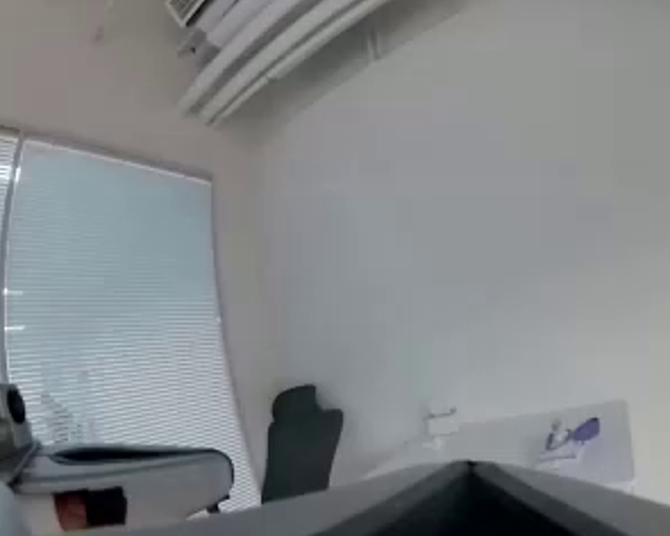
**please estimate depth for the point at (337, 239)
Round it.**
175 centimetres.

**I'm trying to figure out if the point at (655, 378) or the point at (244, 464) is closer to the camera. Which?**
The point at (655, 378).

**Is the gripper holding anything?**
No held object can be seen in the photo.

**How far off is the spot at (573, 434) from whoever took this picture? Round it.**
63 centimetres.

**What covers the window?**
Horizontal blinds

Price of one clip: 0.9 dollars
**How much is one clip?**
One clip costs 0.9 dollars.

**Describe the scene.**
This is a tilted view of a room with pale, bare walls and a large window with blinds on the left. A dark high-backed chair stands near the corner, and white pipes or ducts run along the ceiling. Grey edges fill the bottom of the view, with a white panel bearing a purple item at the lower right.

